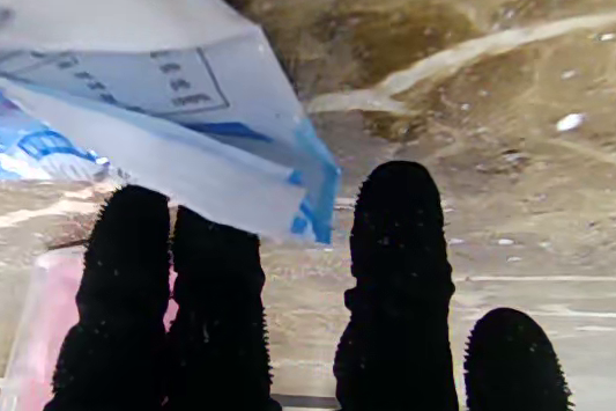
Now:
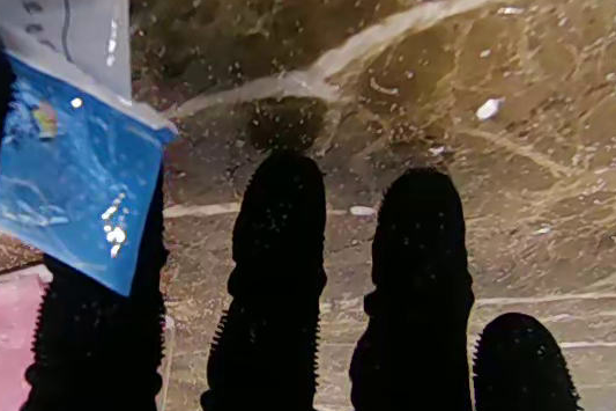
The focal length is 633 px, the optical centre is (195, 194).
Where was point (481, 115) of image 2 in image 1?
[561, 127]
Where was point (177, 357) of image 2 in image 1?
hidden
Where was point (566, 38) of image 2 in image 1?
out of view
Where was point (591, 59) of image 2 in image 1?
out of view
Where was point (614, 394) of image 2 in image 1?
out of view
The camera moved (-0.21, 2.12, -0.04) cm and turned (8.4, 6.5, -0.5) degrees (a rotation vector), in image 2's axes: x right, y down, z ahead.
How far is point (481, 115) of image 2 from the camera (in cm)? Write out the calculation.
In image 1: (561, 127)
Lens distortion: small
With the camera's turn undone = (561, 127) rotated by (-8.4, -6.5, 0.5) degrees = (470, 224)
Shift in y = 224 − 115 = 109 px
Pixels from centre = 224 − 194 = 30 px
Depth = (focal length × move down − pixels from centre × move ahead) ÷ shift = (633 × 2.12 − 30 × (-0.04)) ÷ 109 = (1341.96 − (-1.2)) ÷ 109 = 1343.16 ÷ 109 = 12.3 cm
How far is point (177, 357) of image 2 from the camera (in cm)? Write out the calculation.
In image 1: hidden, so can't triangulate
Depth ≈ 26.6 cm
